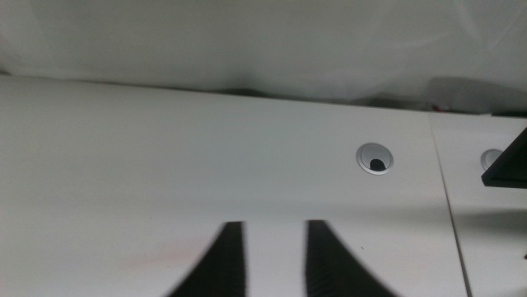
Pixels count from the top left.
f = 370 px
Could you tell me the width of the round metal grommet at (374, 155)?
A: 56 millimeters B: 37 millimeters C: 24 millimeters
A

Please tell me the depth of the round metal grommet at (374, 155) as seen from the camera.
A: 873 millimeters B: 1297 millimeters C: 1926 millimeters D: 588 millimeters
D

